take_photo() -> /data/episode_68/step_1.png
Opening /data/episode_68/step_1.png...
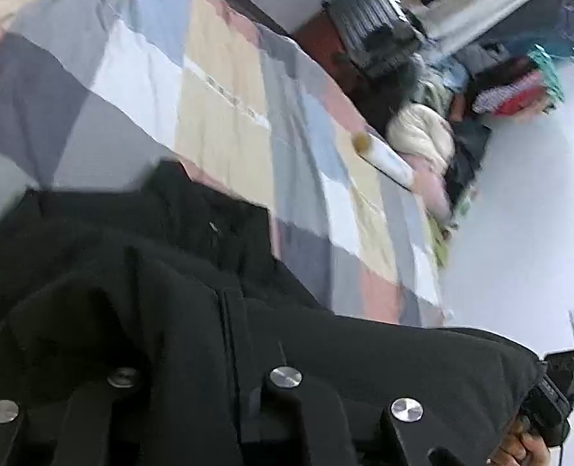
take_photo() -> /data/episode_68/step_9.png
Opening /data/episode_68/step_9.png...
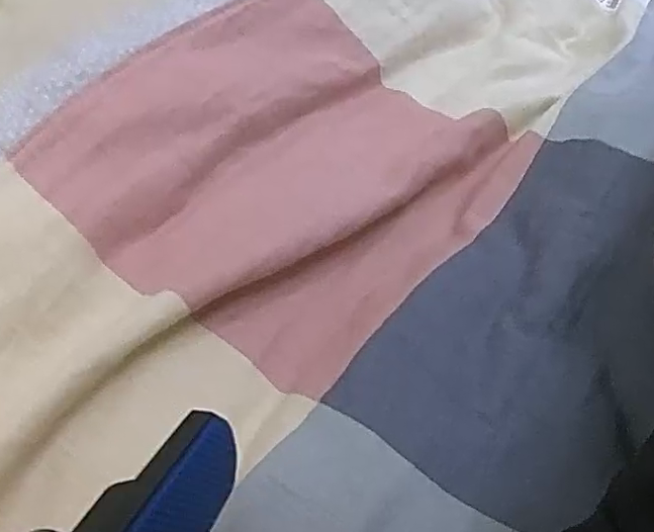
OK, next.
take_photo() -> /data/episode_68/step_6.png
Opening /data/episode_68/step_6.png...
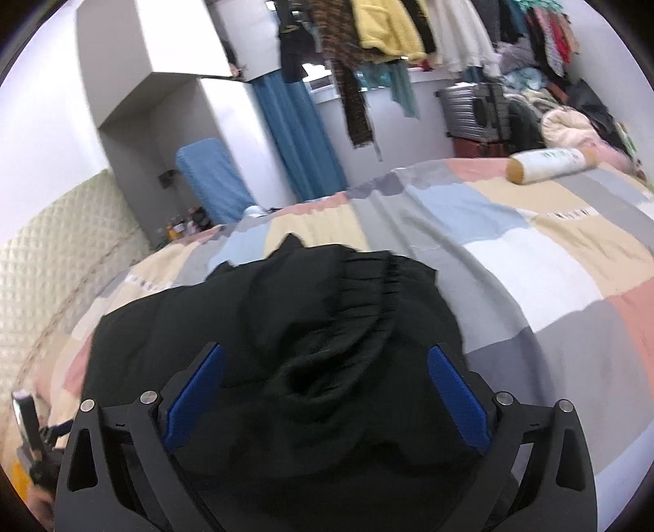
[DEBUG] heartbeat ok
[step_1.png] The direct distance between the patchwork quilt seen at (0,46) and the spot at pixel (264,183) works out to 20.2 inches.
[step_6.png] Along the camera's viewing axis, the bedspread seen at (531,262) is 10.0 inches out.
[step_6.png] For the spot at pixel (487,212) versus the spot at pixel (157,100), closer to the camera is the spot at pixel (487,212).
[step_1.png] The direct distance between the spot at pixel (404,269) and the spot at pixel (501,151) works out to 62.9 inches.
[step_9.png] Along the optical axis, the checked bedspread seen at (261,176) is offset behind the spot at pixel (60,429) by 3.1 inches.
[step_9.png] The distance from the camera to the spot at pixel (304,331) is 8.6 inches.
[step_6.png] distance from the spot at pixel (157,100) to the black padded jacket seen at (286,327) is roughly 56.5 inches
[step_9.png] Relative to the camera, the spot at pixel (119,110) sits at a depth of 9.8 inches.
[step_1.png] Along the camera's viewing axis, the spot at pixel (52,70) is 16.9 inches out.
